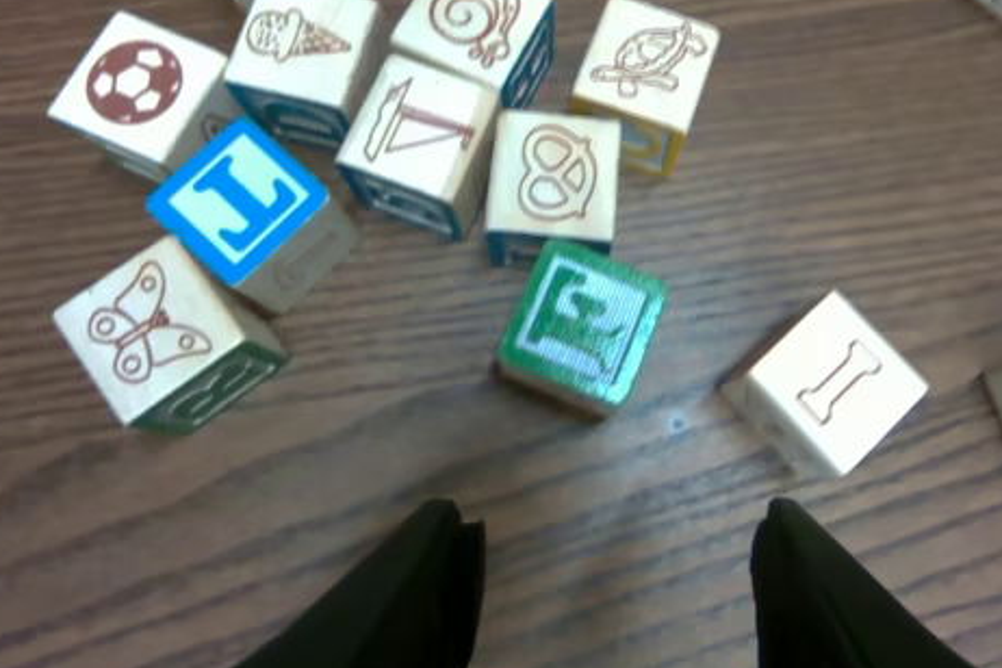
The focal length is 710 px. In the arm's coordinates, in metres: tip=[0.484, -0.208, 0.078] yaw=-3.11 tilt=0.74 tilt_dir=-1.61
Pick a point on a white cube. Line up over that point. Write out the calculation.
White cube: pixel (146, 103)
Going straight down, the gripper lands at: (565, 517)
Error right in the picture ≈ -0.100 m
Error up in the picture ≈ 0.091 m
Picture right, in the arm's axes = (cos(yaw), sin(yaw)) = (cos(-3.11), sin(-3.11)) = (-1.000, -0.032)
Picture up, in the arm's axes = (-sin(yaw), cos(yaw)) = (0.032, -1.000)
Move = error right × picture right + error up × picture up = -0.100 × (-1.000, -0.032) + 0.091 × (0.032, -1.000) = (0.103, -0.088) m
New position = tip + move = (0.484, -0.208) + (0.103, -0.088) = (0.587, -0.296) m
Length of the move = √(0.103² + (-0.088)²) = 0.135 m
Lined up before moving (within 0.02 m)? 0.135 ≥ 0.02, so no
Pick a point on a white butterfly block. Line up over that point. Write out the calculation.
White butterfly block: pixel (174, 350)
Going straight down, the gripper lands at: (565, 517)
Error right in the picture ≈ -0.085 m
Error up in the picture ≈ 0.034 m
Picture right, in the arm's axes = (cos(yaw), sin(yaw)) = (cos(-3.11), sin(-3.11)) = (-1.000, -0.032)
Picture up, in the arm's axes = (-sin(yaw), cos(yaw)) = (0.032, -1.000)
Move = error right × picture right + error up × picture up = -0.085 × (-1.000, -0.032) + 0.034 × (0.032, -1.000) = (0.086, -0.031) m
New position = tip + move = (0.484, -0.208) + (0.086, -0.031) = (0.570, -0.239) m
Length of the move = √(0.086² + (-0.031)²) = 0.091 m
Lined up before moving (within 0.02 m)? 0.091 ≥ 0.02, so no
